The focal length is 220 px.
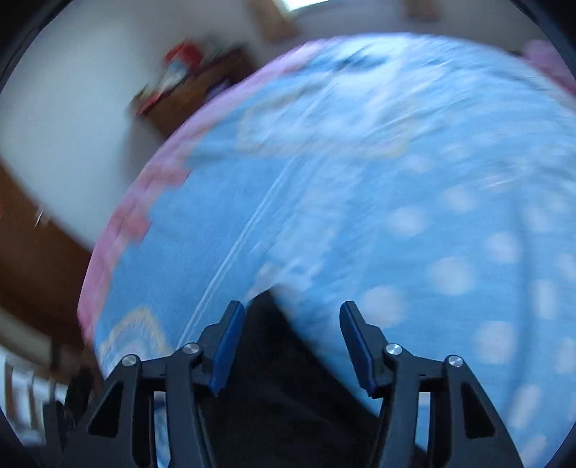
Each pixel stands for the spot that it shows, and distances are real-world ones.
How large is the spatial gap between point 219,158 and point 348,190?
0.834 ft

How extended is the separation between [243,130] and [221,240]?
0.251 m

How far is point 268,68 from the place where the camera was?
2.349 feet

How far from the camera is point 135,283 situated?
0.901 feet

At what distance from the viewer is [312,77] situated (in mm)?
429

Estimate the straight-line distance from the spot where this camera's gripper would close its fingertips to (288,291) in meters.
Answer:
0.047

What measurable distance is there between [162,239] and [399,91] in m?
0.454

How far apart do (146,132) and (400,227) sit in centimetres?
231.6

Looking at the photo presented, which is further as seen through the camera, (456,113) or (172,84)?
(172,84)

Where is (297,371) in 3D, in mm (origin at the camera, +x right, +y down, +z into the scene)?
(5, 86, 136)

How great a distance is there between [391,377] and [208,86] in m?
2.142

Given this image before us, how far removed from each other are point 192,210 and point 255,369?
0.804 ft

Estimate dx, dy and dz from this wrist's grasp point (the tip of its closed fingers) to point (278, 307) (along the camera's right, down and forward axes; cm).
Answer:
(-1.1, 1.1, 4.1)

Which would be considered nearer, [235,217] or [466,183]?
[466,183]

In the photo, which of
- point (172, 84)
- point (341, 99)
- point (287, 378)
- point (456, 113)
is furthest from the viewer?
point (172, 84)

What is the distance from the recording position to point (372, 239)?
170mm

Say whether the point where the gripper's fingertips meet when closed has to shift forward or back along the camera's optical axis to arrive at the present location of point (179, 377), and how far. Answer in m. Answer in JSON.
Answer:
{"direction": "back", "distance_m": 0.072}

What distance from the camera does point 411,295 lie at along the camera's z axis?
0.135 metres

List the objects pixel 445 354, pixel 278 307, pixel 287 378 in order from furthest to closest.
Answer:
pixel 278 307
pixel 287 378
pixel 445 354

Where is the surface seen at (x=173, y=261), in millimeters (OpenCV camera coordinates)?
(-152, 18, 259)

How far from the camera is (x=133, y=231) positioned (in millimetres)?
354

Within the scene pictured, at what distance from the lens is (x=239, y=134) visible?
14.58 inches

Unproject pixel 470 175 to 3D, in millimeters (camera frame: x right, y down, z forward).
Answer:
(176, -70, 154)

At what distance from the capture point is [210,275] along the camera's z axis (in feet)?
0.722

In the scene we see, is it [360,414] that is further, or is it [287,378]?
[287,378]

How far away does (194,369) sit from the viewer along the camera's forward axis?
6.6 centimetres

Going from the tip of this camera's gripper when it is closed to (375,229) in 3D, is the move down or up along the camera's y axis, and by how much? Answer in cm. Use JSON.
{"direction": "up", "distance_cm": 5.1}
